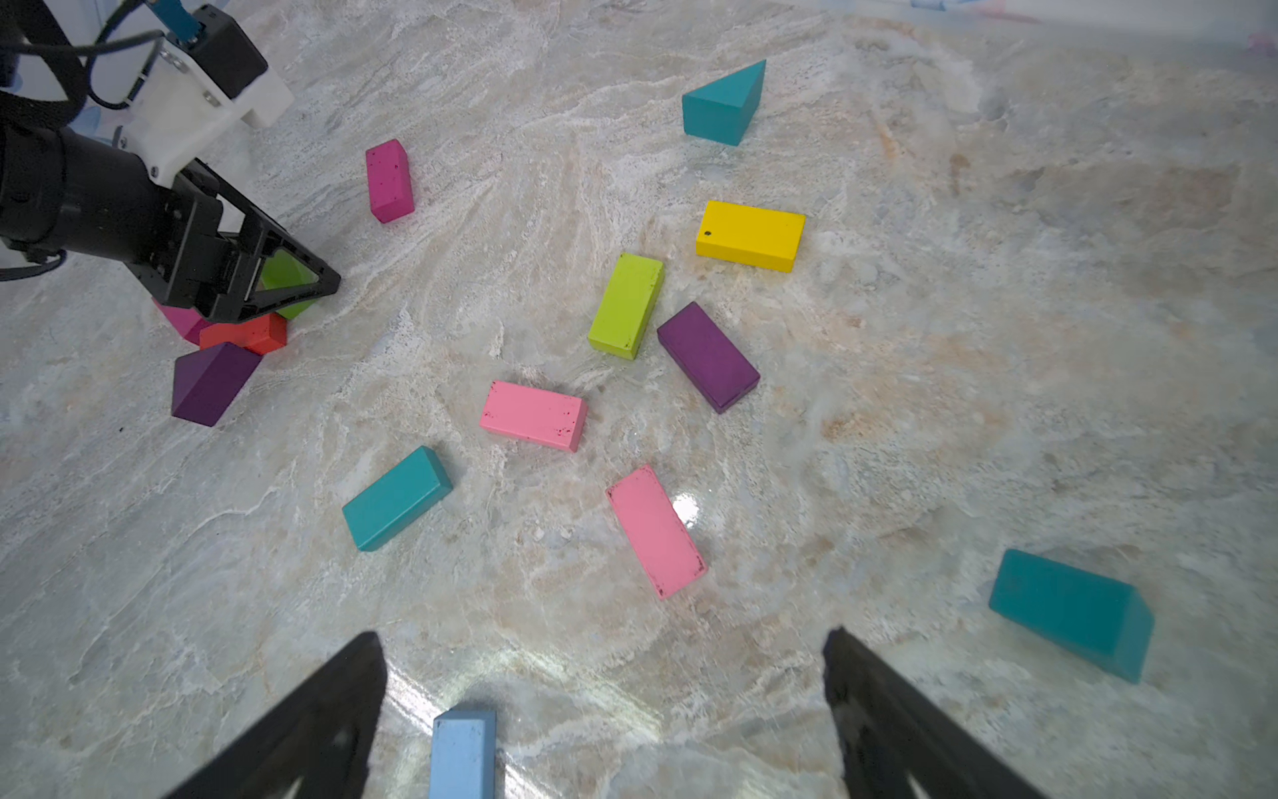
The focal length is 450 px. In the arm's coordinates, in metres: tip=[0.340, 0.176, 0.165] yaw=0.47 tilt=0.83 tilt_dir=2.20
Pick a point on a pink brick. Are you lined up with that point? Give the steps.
Pink brick: pixel (671, 561)
Spot straight below the gripper: (660, 610)
Gap right in the image: about 0.007 m
Gap up in the image: about 0.022 m
Image right, in the arm's axes = (cos(yaw), sin(yaw)) = (cos(0.47), sin(0.47)) = (0.892, 0.453)
Image up, in the arm's axes = (-sin(yaw), cos(yaw)) = (-0.453, 0.892)
Move = gap right * image right + gap up * image up = 0.007 * (0.892, 0.453) + 0.022 * (-0.453, 0.892) = (-0.004, 0.023) m
New position = tip + move = (0.340, 0.176) + (-0.004, 0.023) = (0.336, 0.199) m
Distance to move = sqrt((-0.004)^2 + 0.023^2) = 0.023 m
Lined up (within 0.02 m)? 0.023 >= 0.02, so no
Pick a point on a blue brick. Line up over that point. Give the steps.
Blue brick: pixel (463, 747)
Spot straight below the gripper: (660, 610)
Gap right in the image: about -0.098 m
Gap up in the image: about -0.060 m
Image right, in the arm's axes = (cos(yaw), sin(yaw)) = (cos(0.47), sin(0.47)) = (0.892, 0.453)
Image up, in the arm's axes = (-sin(yaw), cos(yaw)) = (-0.453, 0.892)
Move = gap right * image right + gap up * image up = -0.098 * (0.892, 0.453) + (-0.060) * (-0.453, 0.892) = (-0.060, -0.098) m
New position = tip + move = (0.340, 0.176) + (-0.060, -0.098) = (0.280, 0.078) m
Distance to move = sqrt((-0.060)^2 + (-0.098)^2) = 0.115 m
Lined up already (within 0.02 m)? 0.115 >= 0.02, so no
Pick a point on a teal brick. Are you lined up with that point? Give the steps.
Teal brick: pixel (1080, 608)
Spot straight below the gripper: (660, 610)
Gap right in the image: about 0.180 m
Gap up in the image: about 0.005 m
Image right, in the arm's axes = (cos(yaw), sin(yaw)) = (cos(0.47), sin(0.47)) = (0.892, 0.453)
Image up, in the arm's axes = (-sin(yaw), cos(yaw)) = (-0.453, 0.892)
Move = gap right * image right + gap up * image up = 0.180 * (0.892, 0.453) + 0.005 * (-0.453, 0.892) = (0.158, 0.086) m
New position = tip + move = (0.340, 0.176) + (0.158, 0.086) = (0.498, 0.262) m
Distance to move = sqrt(0.158^2 + 0.086^2) = 0.180 m
Lined up (within 0.02 m)? 0.180 >= 0.02, so no
